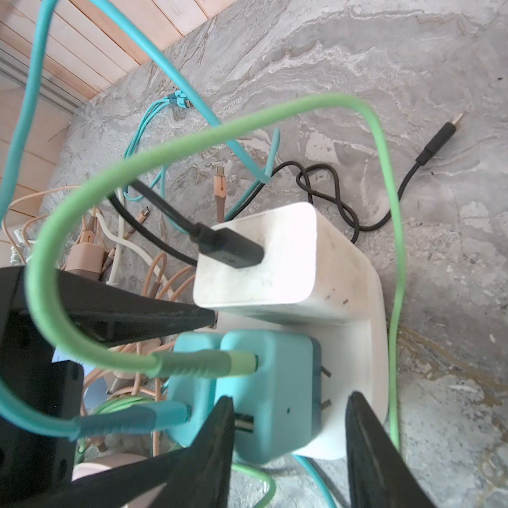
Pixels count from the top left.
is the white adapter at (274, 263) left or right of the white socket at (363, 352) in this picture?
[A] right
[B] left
B
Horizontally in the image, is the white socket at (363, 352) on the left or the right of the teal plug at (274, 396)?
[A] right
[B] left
A
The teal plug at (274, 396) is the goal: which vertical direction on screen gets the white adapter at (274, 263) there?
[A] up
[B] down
B
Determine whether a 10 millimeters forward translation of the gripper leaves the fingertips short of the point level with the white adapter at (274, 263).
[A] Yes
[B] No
A
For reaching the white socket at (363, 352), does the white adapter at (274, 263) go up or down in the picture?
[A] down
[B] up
A
